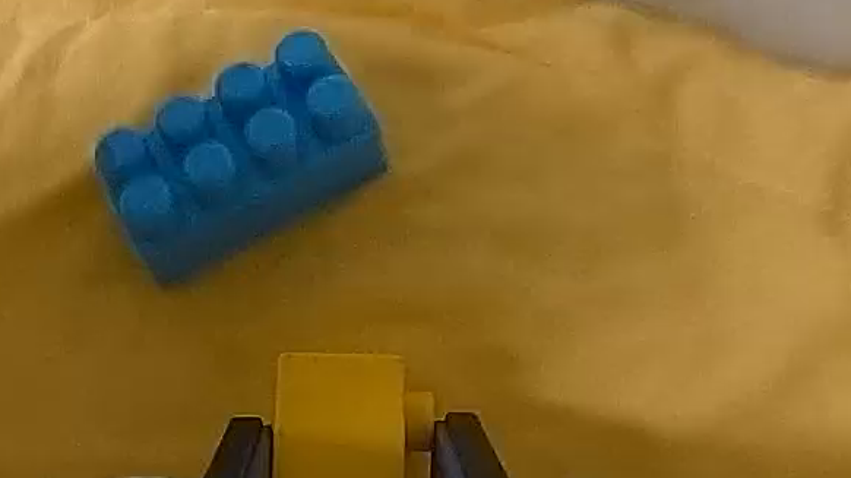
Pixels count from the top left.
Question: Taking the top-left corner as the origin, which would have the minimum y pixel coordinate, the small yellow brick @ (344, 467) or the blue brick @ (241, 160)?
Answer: The blue brick

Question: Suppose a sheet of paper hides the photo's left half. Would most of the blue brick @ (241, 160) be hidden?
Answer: Yes

